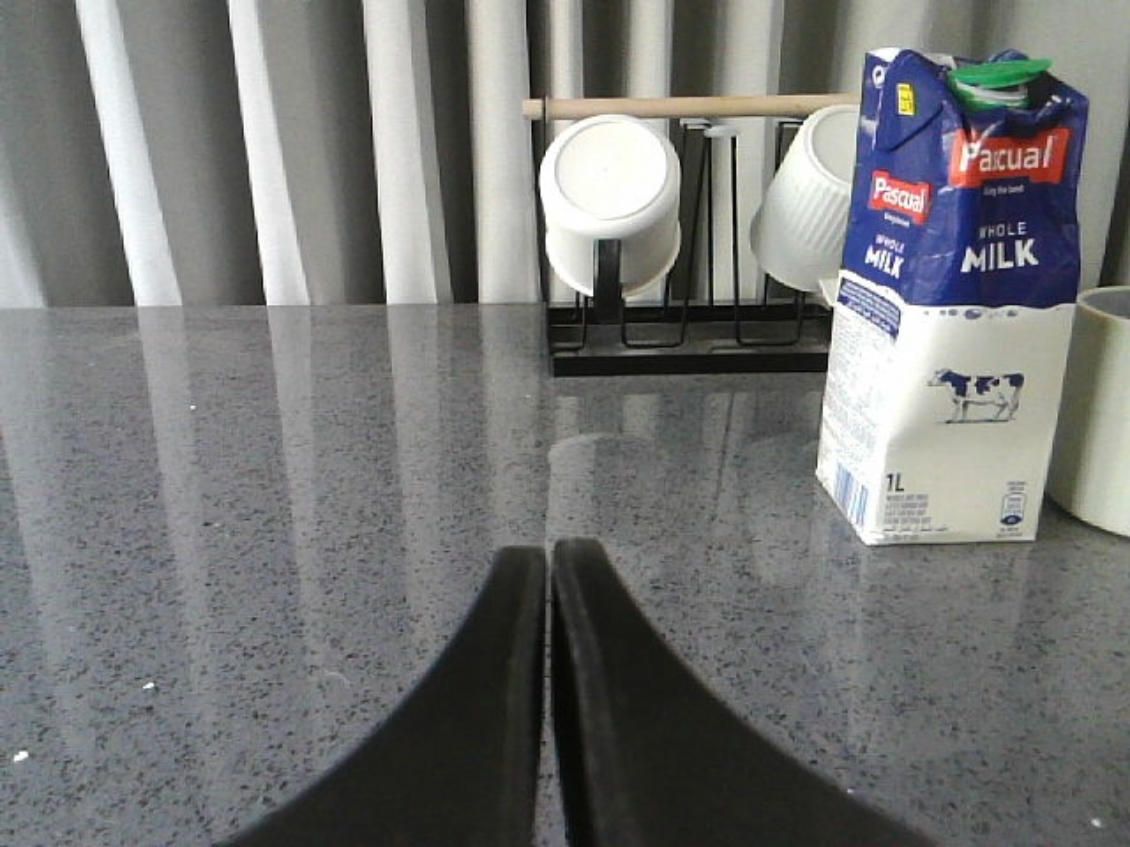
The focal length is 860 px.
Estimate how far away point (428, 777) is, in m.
0.065
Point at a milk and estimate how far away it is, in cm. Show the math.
Pixel: (956, 300)
Edge pixels: (837, 287), (1072, 317)
Size in the image = √((1072 − 837)² + (317 − 287)²) = 237 px
Physical size ≈ 9.6 cm
Depth = focal length × physical size ÷ size in the image = 860 × 9.6 ÷ 237 = 34.8 cm
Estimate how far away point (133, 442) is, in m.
0.494
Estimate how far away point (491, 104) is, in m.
0.723
